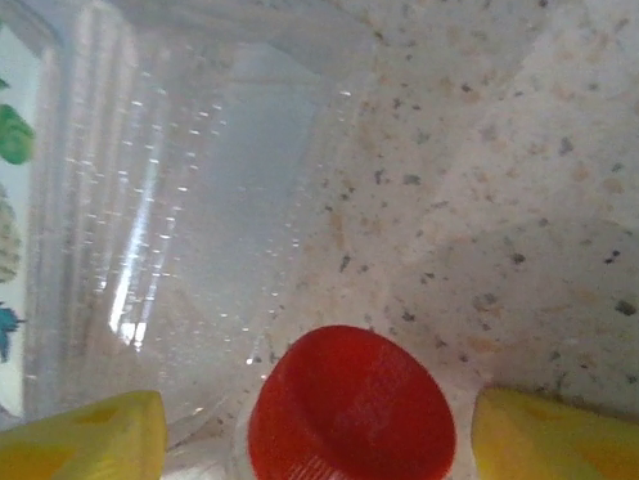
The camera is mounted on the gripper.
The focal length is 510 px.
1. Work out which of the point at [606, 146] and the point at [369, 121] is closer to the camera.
In this photo, of the point at [606, 146] and the point at [369, 121], the one closer to the camera is the point at [606, 146].
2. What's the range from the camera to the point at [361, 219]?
The distance from the camera to the point at [361, 219] is 10.4 cm.
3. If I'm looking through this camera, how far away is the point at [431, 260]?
The point at [431, 260] has a depth from the camera of 9.5 cm.
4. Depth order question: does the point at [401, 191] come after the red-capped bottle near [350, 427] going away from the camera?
Yes
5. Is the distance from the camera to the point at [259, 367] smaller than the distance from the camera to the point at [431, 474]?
No
